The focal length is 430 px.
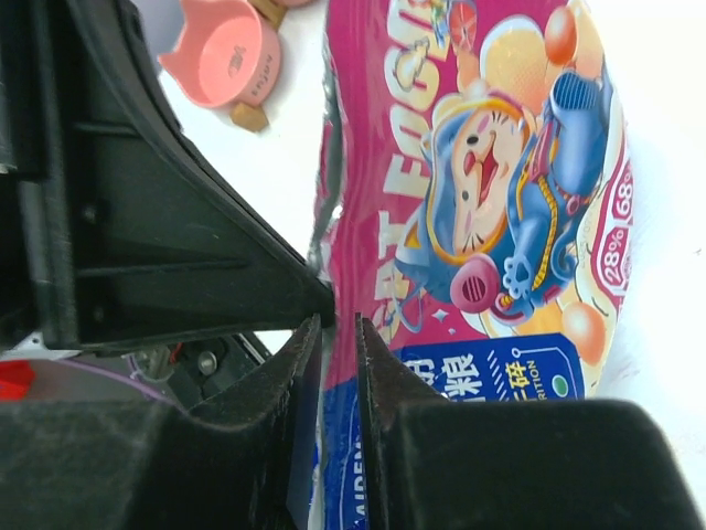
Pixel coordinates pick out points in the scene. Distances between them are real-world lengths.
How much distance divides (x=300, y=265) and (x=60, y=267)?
6.7cm

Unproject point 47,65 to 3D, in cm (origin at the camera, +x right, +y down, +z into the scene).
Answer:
(-7.2, -4.7, 10.0)

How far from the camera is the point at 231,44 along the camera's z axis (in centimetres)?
51.9

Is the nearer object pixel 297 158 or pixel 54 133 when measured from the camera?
pixel 54 133

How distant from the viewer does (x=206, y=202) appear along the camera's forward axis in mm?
128

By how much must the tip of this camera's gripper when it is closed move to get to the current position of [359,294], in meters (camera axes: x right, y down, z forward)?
(0.007, -0.010, 0.012)

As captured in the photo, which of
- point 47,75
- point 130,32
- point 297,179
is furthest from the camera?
point 297,179

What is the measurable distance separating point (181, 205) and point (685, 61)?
416 mm

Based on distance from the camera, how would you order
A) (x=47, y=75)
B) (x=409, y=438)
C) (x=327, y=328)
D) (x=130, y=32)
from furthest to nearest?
(x=327, y=328), (x=130, y=32), (x=47, y=75), (x=409, y=438)

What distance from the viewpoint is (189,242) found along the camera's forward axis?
13.2cm

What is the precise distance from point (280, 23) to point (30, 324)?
1.664 ft

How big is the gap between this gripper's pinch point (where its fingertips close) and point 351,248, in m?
0.027

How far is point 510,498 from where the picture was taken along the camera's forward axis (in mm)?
30

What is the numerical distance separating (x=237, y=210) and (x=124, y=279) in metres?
0.041

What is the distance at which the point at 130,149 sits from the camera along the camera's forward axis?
0.392 feet

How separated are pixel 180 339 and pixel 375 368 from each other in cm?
7.3

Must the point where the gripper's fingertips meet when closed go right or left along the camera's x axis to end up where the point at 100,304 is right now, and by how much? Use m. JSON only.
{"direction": "left", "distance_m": 0.070}

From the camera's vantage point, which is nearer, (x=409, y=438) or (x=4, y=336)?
(x=409, y=438)

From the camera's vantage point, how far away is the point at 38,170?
0.103 meters

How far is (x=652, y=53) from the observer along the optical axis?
0.358m

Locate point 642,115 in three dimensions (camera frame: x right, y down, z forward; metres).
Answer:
(0.241, -0.128, 0.360)

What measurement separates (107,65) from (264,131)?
0.438 metres

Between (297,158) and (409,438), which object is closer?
(409,438)

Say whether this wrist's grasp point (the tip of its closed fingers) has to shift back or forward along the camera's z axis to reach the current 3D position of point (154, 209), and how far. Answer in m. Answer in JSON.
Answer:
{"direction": "back", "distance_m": 0.023}

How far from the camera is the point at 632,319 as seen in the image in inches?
14.17

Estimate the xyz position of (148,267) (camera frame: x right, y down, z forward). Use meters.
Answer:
(-0.061, 0.000, 0.127)

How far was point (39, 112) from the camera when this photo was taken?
0.102 metres
